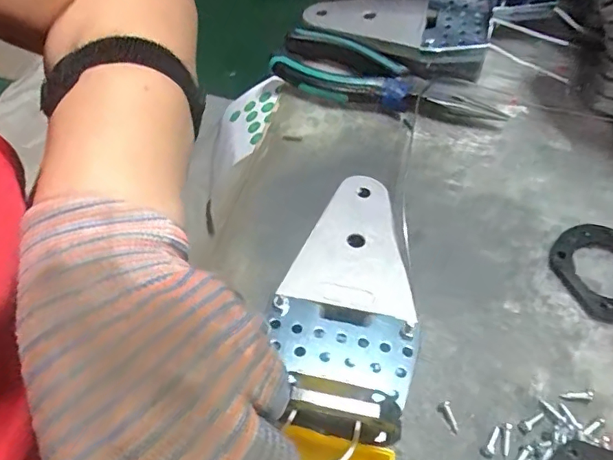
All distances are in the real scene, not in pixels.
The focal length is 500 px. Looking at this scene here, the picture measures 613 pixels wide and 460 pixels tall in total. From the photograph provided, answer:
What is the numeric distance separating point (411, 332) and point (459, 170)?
13.4 centimetres

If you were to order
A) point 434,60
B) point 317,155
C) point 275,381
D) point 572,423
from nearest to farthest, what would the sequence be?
point 275,381
point 572,423
point 317,155
point 434,60

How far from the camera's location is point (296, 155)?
12.39 inches

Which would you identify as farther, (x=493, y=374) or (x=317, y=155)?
(x=317, y=155)

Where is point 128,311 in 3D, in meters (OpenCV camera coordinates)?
(-0.058, 0.027, 0.167)

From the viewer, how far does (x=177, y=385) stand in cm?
14.9

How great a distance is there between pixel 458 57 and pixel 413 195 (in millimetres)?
116

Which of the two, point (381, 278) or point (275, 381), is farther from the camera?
point (381, 278)

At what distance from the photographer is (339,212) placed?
273 mm

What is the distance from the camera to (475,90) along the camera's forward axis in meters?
0.343

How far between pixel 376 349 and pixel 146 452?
0.110m

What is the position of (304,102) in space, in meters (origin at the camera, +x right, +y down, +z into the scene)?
(-0.001, -0.087, 0.340)

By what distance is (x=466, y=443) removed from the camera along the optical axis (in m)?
0.226

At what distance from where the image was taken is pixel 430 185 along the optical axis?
0.311m

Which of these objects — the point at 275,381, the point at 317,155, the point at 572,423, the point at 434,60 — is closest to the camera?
the point at 275,381

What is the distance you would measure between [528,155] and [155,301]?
0.262 m

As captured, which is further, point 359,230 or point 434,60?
point 434,60

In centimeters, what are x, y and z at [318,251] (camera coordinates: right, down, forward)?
(0.6, 1.1, 25.4)

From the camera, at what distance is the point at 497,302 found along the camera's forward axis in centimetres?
26.3

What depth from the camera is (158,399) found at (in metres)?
0.147

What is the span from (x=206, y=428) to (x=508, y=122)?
0.284 meters

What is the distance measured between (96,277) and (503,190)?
0.240 meters

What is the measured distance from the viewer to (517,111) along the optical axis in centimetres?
34.2
